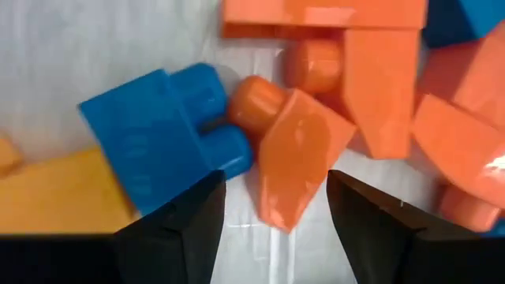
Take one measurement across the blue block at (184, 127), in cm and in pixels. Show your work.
Real size ≈ 5.5 cm
Endpoints: (109, 161), (225, 110)
Size in the image = √((225 − 109)² + (161 − 110)²) = 127 px
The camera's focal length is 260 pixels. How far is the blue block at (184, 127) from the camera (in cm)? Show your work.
Depth = focal length × real size / size in the image = 260 × 5.5 / 127 = 11.3 cm
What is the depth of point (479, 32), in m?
0.13
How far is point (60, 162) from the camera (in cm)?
10.7
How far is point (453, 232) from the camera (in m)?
0.06
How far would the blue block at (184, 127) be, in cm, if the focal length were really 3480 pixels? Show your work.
Depth = focal length × real size / size in the image = 3480 × 5.5 / 127 = 150.7 cm
